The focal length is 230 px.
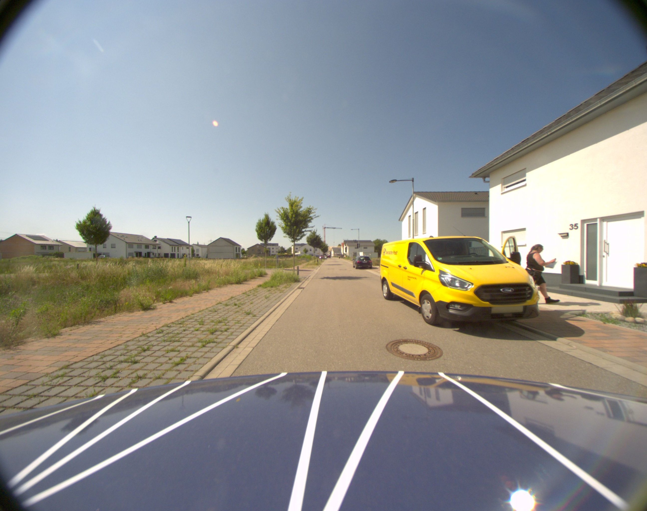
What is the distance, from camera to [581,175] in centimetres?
777

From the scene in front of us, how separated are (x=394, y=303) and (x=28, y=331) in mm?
9050

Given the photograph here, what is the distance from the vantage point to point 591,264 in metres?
7.73

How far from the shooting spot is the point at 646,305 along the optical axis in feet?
19.2

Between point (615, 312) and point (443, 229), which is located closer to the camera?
point (615, 312)

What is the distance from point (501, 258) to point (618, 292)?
5.39 m

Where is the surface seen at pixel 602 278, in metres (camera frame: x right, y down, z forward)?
(8.86, 0.66, 7.24)

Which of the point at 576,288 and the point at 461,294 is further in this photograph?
the point at 576,288

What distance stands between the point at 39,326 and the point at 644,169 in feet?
50.5

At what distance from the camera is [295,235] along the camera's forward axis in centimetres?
1633

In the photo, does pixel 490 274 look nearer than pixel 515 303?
No

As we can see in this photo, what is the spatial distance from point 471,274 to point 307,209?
13.4m

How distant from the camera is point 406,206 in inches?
945

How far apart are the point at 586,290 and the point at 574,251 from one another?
1.38m

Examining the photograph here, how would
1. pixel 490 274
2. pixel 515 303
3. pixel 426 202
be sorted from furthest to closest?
1. pixel 426 202
2. pixel 490 274
3. pixel 515 303

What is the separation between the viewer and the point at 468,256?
6087 millimetres

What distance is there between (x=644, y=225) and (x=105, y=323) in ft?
47.0

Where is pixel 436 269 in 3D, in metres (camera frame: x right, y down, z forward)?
(2.33, 0.24, 4.75)

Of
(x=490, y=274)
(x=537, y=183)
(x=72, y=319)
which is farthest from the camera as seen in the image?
(x=537, y=183)

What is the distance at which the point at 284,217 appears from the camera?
1596cm

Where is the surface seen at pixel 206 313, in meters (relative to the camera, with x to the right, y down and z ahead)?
(-3.43, 1.60, 6.58)

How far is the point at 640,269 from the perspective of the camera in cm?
609

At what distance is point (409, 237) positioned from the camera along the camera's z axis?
963 inches
